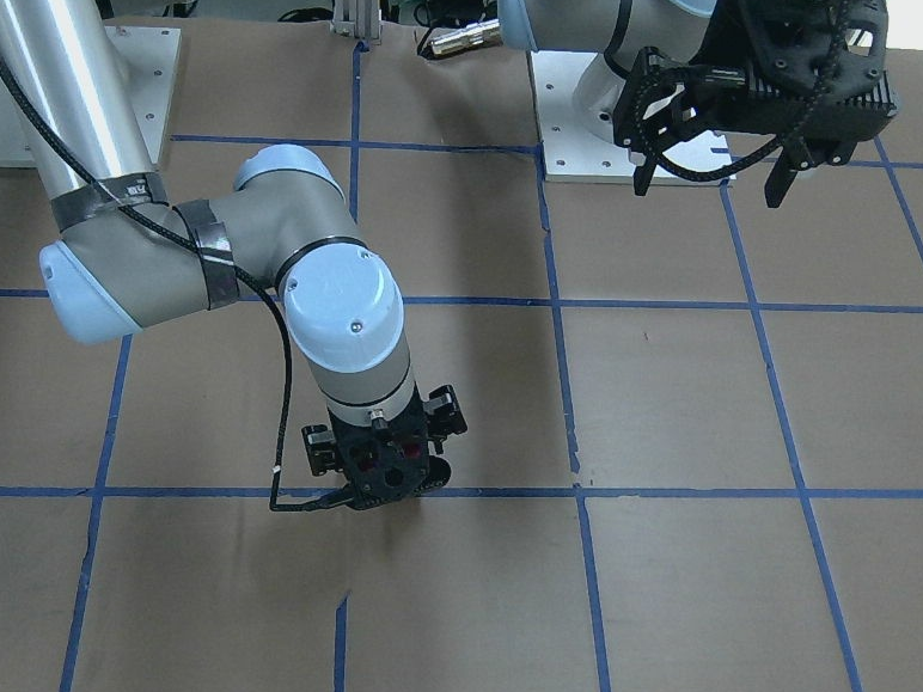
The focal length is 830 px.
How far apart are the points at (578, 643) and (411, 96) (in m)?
0.745
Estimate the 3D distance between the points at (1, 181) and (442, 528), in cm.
70.2
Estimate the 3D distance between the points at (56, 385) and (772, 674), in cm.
78.1
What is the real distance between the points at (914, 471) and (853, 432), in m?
0.073
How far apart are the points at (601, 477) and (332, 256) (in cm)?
44.7
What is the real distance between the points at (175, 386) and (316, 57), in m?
0.537
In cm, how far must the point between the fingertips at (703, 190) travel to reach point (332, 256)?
26.4
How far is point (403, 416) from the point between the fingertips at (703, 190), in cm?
27.9
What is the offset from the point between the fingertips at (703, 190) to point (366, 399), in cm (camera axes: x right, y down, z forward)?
-23.9, 14.8, 3.4
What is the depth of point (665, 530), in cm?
84.9
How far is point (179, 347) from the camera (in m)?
0.931
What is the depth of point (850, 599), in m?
0.826
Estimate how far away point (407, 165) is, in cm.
108.2
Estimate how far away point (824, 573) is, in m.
0.832
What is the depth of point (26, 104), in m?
0.553
